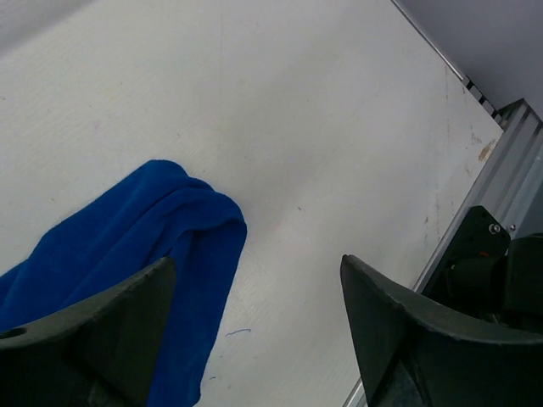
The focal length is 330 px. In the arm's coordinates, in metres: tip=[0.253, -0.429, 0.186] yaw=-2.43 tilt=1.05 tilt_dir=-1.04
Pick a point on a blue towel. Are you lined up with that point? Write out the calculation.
Blue towel: at (161, 212)
Going straight down, the gripper lands at: (211, 263)
Gap right in the picture ≈ -0.045 m
Gap up in the picture ≈ 0.040 m
Picture right, in the arm's axes = (cos(yaw), sin(yaw)) = (cos(-2.43), sin(-2.43)) = (-0.757, -0.653)
Picture up, in the arm's axes = (-sin(yaw), cos(yaw)) = (0.653, -0.757)
Move = gap right × picture right + gap up × picture up = -0.045 × (-0.757, -0.653) + 0.040 × (0.653, -0.757) = (0.060, -0.001) m
Target = tip + move = (0.253, -0.429) + (0.060, -0.001) = (0.313, -0.430) m
Length of the move = √(0.060² + (-0.001)²) = 0.060 m
Lined up (within 0.02 m)? 0.060 ≥ 0.02, so no
